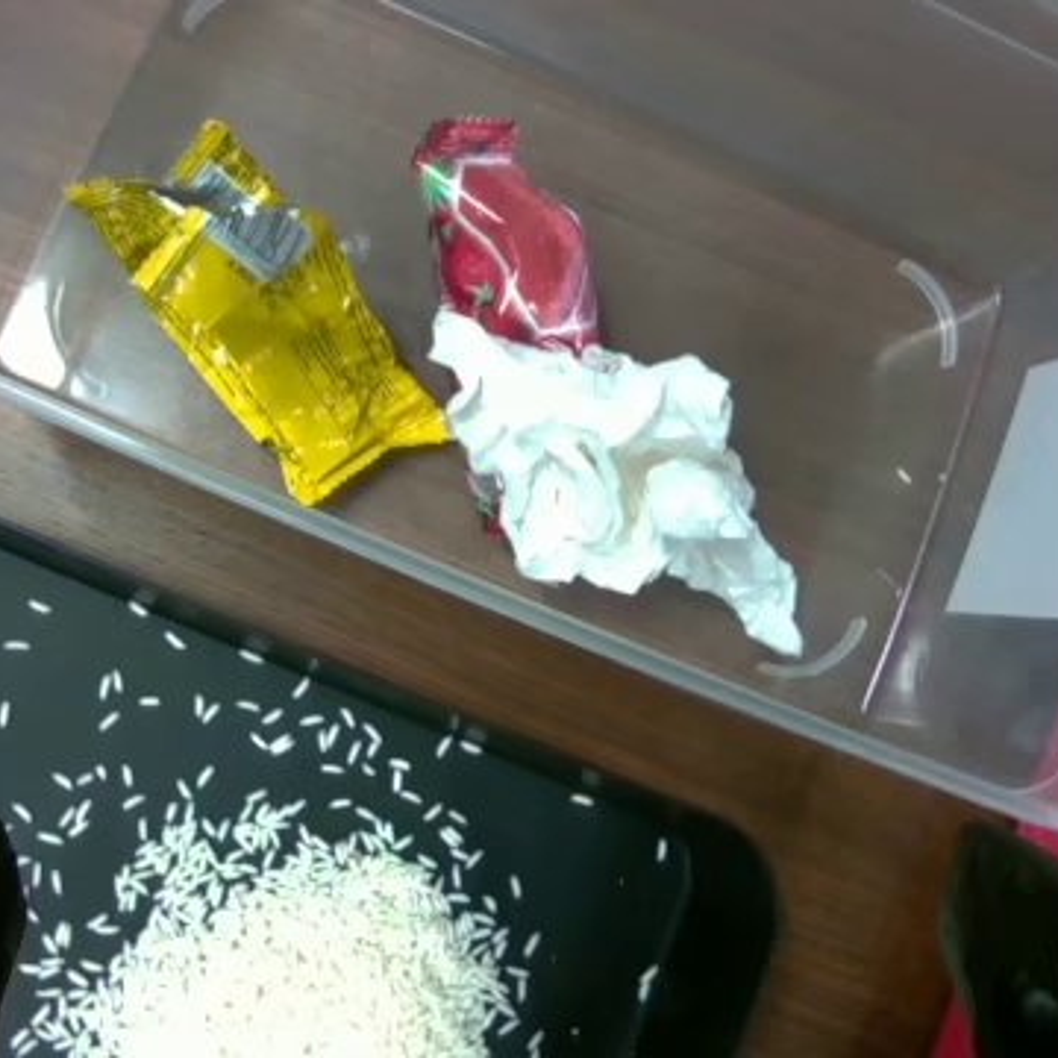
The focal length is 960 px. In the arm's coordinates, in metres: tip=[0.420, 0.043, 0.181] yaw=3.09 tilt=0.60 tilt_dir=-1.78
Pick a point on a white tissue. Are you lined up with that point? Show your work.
White tissue: pixel (595, 430)
Spot straight below the gripper: (413, 732)
Offset right in the picture ≈ 0.042 m
Offset up in the picture ≈ 0.079 m
Picture right, in the arm's axes = (cos(yaw), sin(yaw)) = (cos(3.09), sin(3.09)) = (-0.999, 0.052)
Picture up, in the arm's axes = (-sin(yaw), cos(yaw)) = (-0.052, -0.999)
Move = offset right × picture right + offset up × picture up = 0.042 × (-0.999, 0.052) + 0.079 × (-0.052, -0.999) = (-0.046, -0.077) m
Target = tip + move = (0.420, 0.043) + (-0.046, -0.077) = (0.374, -0.034) m
Length of the move = √((-0.046)² + (-0.077)²) = 0.090 m
Lined up (within 0.02 m)? 0.090 ≥ 0.02, so no
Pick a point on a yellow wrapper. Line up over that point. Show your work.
Yellow wrapper: pixel (248, 292)
Spot straight below the gripper: (413, 732)
Offset right in the picture ≈ -0.046 m
Offset up in the picture ≈ 0.111 m
Picture right, in the arm's axes = (cos(yaw), sin(yaw)) = (cos(3.09), sin(3.09)) = (-0.999, 0.052)
Picture up, in the arm's axes = (-sin(yaw), cos(yaw)) = (-0.052, -0.999)
Move = offset right × picture right + offset up × picture up = -0.046 × (-0.999, 0.052) + 0.111 × (-0.052, -0.999) = (0.040, -0.113) m
Target = tip + move = (0.420, 0.043) + (0.040, -0.113) = (0.460, -0.070) m
Length of the move = √(0.040² + (-0.113)²) = 0.120 m
Lined up before moving (within 0.02 m)? 0.120 ≥ 0.02, so no
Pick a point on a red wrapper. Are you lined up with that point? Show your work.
Red wrapper: pixel (504, 233)
Spot straight below the gripper: (413, 732)
Offset right in the picture ≈ 0.020 m
Offset up in the picture ≈ 0.136 m
Picture right, in the arm's axes = (cos(yaw), sin(yaw)) = (cos(3.09), sin(3.09)) = (-0.999, 0.052)
Picture up, in the arm's axes = (-sin(yaw), cos(yaw)) = (-0.052, -0.999)
Move = offset right × picture right + offset up × picture up = 0.020 × (-0.999, 0.052) + 0.136 × (-0.052, -0.999) = (-0.027, -0.135) m
Target = tip + move = (0.420, 0.043) + (-0.027, -0.135) = (0.393, -0.092) m
Length of the move = √((-0.027)² + (-0.135)²) = 0.138 m
Lined up (within 0.02 m)? 0.138 ≥ 0.02, so no
